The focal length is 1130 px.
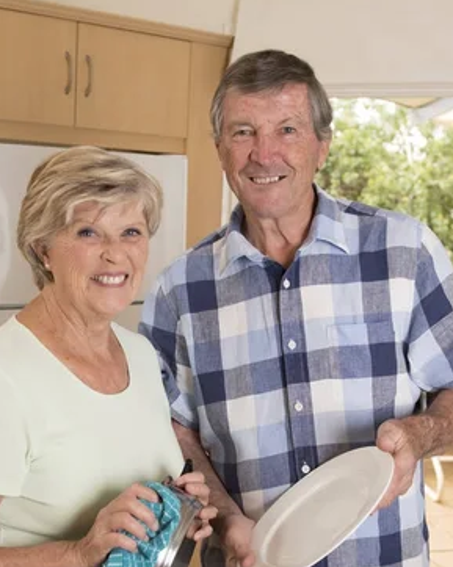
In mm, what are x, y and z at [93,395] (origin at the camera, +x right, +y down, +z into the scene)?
(-186, 156, 1570)

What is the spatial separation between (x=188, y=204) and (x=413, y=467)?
2373 millimetres

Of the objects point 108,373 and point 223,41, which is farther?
point 223,41

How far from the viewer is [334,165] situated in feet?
15.6

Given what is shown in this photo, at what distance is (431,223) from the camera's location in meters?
4.41

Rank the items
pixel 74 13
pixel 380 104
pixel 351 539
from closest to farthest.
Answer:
pixel 351 539, pixel 74 13, pixel 380 104

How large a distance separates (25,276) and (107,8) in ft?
4.87

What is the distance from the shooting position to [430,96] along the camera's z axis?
3.83m

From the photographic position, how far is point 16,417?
1.47 meters

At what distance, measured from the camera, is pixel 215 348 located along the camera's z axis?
1.94 metres

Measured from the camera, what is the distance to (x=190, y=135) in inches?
156

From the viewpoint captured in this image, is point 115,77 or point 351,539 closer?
point 351,539

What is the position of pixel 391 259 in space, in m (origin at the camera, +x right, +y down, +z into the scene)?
(0.28, -0.04, 1.91)

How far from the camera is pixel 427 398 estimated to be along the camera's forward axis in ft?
6.67

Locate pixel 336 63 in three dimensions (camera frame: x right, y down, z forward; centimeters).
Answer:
(37, -74, 388)

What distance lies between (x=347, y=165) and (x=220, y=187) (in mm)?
846

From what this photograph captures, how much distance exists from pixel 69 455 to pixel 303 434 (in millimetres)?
489

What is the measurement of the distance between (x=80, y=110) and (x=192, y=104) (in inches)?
18.2

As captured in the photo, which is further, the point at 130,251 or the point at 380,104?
the point at 380,104

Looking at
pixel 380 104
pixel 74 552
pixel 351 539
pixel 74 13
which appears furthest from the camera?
pixel 380 104

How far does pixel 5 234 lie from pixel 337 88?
50.4 inches

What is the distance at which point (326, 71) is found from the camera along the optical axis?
3890 mm

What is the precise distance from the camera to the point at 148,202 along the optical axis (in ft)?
5.39
